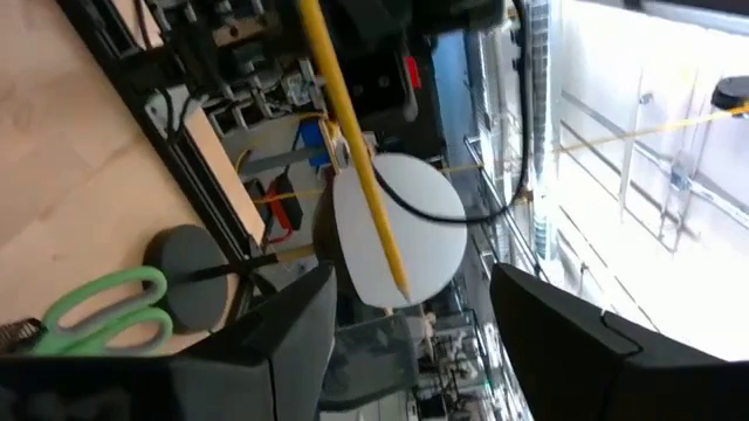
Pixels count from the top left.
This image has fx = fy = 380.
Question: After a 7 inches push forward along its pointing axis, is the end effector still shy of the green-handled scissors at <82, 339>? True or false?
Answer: False.

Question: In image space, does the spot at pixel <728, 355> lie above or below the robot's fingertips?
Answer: Below.

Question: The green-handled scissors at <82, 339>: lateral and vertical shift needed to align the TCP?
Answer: 8.2 inches left, 4.4 inches down.

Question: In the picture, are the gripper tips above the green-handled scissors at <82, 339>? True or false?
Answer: True.

